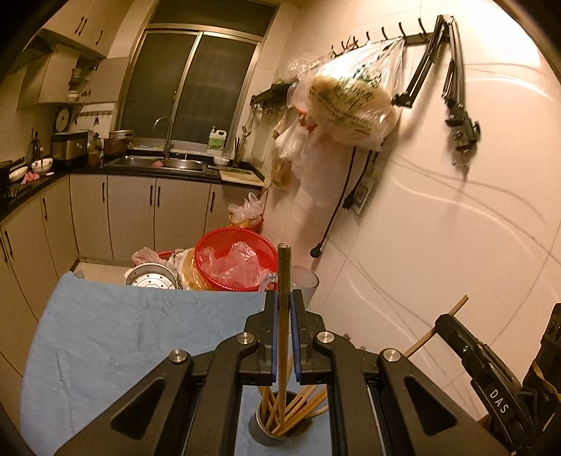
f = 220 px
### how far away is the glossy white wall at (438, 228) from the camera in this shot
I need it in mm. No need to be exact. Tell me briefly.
344 millimeters.

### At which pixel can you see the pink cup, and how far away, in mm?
I'd need a view that shows the pink cup, and this one doesn't.

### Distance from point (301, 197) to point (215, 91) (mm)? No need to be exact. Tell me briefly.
Roughly 1434 millimeters.

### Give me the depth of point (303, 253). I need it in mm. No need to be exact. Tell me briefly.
846 millimeters or so.

